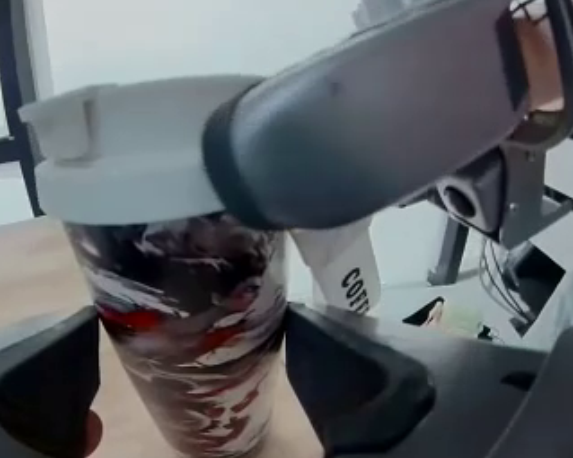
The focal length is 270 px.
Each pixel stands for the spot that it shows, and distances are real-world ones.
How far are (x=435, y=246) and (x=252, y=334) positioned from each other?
133.0 cm

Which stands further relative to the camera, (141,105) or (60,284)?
(60,284)

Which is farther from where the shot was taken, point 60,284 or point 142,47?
point 142,47

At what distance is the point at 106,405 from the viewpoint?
0.153 m

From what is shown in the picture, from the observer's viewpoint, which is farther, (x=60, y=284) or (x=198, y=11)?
(x=198, y=11)

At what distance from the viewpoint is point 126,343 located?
0.222ft

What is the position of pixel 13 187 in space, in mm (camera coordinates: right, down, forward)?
(-1129, -130, 753)

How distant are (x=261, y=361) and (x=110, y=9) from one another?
1095 millimetres

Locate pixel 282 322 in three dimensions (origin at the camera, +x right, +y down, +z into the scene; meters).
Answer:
(0.000, 0.030, 0.089)

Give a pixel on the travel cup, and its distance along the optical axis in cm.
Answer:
(184,336), 6.5 cm

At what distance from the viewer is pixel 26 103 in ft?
1.950

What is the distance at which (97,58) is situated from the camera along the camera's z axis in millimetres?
664

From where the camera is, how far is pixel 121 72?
711mm

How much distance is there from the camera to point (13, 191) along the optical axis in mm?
759

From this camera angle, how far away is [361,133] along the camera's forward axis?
0.045m

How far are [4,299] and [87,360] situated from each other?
29.5 centimetres

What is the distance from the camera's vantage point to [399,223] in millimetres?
1132

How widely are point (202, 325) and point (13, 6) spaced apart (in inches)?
49.12
